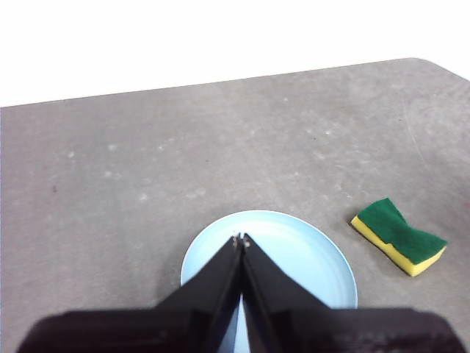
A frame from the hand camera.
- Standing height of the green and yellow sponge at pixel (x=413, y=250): 3.9 cm
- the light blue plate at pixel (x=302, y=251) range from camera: 44.0 cm
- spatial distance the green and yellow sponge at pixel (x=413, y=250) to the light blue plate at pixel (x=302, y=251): 13.9 cm
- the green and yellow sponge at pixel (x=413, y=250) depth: 42.6 cm
